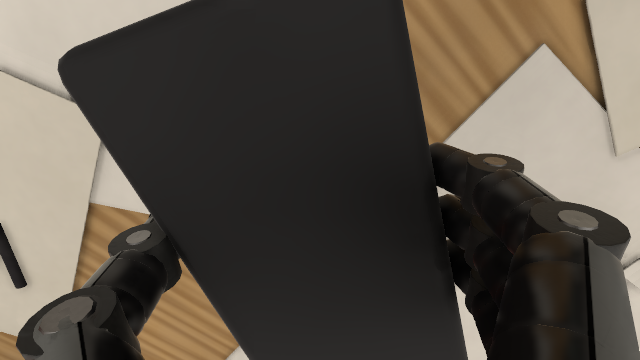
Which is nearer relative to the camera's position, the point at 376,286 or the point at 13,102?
the point at 376,286

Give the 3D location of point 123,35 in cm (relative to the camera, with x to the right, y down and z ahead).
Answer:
(-5.3, -3.9, 8.4)

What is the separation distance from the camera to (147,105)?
0.090 metres

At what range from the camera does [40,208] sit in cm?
43.1

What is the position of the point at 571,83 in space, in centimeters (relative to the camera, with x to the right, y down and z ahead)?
(28.1, -10.8, 35.1)

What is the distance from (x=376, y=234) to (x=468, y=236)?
0.108 ft

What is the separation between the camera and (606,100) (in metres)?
0.356

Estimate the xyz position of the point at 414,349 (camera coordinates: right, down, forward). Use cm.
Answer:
(4.2, 7.5, 14.0)

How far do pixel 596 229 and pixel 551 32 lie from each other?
1.203 ft

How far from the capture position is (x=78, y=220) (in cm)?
43.9

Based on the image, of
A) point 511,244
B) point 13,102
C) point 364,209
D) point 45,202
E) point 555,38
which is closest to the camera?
point 511,244

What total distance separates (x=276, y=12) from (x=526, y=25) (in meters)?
0.358

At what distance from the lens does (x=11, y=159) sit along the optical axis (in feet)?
1.307

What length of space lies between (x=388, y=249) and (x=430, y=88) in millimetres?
295

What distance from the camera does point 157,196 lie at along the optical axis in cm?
10.3

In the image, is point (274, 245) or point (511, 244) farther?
point (274, 245)

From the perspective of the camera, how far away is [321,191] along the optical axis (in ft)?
0.339

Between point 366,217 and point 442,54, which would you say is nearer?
point 366,217

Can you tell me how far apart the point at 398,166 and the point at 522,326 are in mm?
59

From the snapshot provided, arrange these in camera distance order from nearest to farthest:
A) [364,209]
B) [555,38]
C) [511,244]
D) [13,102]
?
1. [511,244]
2. [364,209]
3. [555,38]
4. [13,102]

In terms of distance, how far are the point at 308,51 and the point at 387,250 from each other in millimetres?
73

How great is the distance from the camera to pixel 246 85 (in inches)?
3.46

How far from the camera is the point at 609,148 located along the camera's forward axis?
1.261 ft
